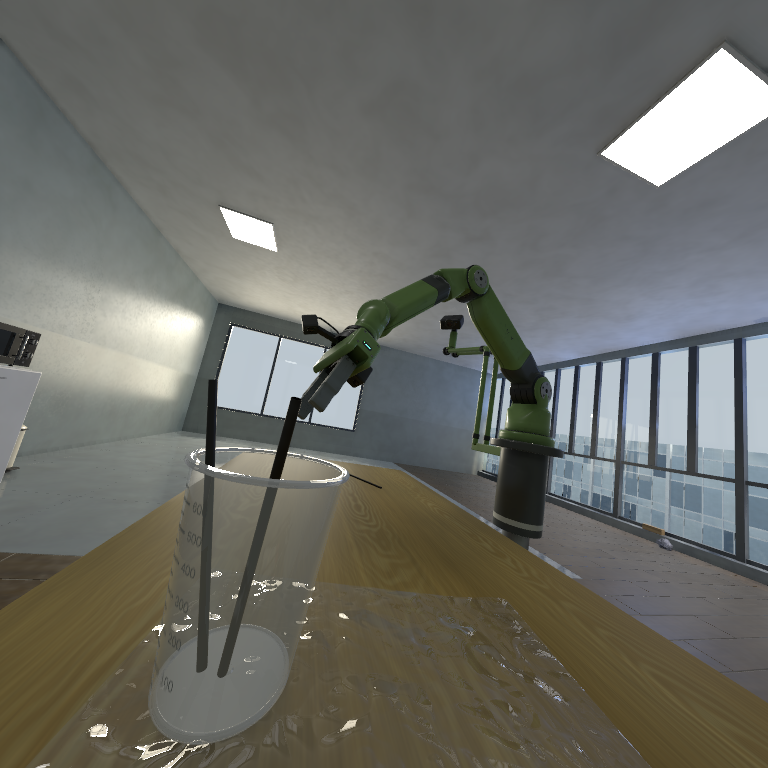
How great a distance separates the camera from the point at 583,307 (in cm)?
375.9

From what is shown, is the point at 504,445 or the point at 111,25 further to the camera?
the point at 111,25

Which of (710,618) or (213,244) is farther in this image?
(213,244)

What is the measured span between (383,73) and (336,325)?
4915 mm

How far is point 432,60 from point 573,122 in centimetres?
95.7

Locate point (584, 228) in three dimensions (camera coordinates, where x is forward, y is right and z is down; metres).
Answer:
(2.483, 1.835, -1.424)

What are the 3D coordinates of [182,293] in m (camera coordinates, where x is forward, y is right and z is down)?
(4.738, -3.520, -1.581)

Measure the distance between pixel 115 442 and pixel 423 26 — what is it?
5.368 meters

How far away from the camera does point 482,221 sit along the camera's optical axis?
261.7 centimetres

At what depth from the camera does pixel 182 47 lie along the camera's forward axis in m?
1.705

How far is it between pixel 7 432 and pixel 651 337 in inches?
284.18

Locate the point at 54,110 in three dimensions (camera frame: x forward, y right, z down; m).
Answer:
(2.236, -2.716, -2.254)

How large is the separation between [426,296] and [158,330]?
17.324ft

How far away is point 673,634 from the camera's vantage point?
164.6 centimetres

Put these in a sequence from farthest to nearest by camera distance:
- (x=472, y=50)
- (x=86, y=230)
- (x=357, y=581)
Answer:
1. (x=86, y=230)
2. (x=472, y=50)
3. (x=357, y=581)

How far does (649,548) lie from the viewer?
344.5 centimetres

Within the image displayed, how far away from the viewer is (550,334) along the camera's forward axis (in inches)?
188.49

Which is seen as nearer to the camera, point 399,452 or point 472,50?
point 472,50

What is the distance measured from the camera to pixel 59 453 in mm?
2894

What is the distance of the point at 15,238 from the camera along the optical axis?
216.6 cm

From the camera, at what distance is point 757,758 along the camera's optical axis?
0.596 feet

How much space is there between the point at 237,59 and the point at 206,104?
0.497 metres

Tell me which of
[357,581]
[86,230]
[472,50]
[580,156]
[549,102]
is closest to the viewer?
[357,581]
